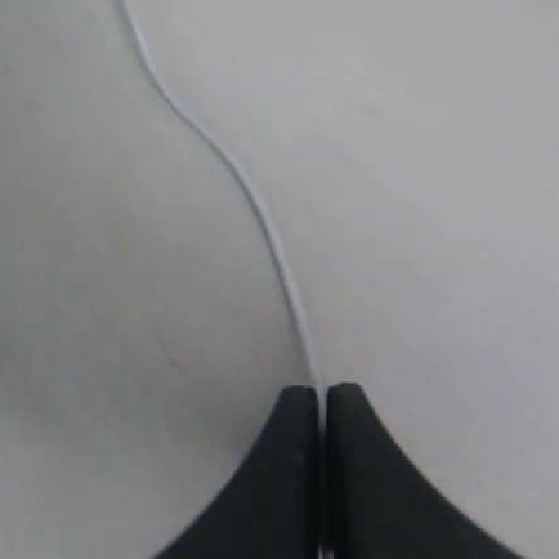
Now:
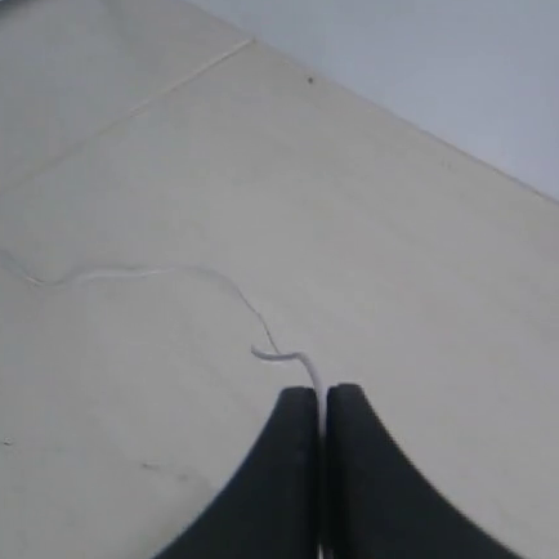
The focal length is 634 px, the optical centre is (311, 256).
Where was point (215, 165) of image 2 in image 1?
out of view
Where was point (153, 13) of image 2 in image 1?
out of view
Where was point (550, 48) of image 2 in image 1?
out of view
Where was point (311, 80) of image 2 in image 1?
out of view
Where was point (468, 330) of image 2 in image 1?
out of view
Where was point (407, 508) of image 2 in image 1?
on the gripper
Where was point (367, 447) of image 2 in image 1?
on the gripper
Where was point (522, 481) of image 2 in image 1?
[412, 68]
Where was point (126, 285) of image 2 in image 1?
out of view
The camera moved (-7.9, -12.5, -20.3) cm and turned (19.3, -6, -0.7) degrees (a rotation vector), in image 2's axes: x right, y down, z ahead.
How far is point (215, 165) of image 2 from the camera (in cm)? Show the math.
Same point in image 1: out of view, so can't triangulate
Estimated depth ~ 61.4 cm
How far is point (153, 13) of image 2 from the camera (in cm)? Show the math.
Same point in image 1: out of view, so can't triangulate
Estimated depth ~ 81.7 cm
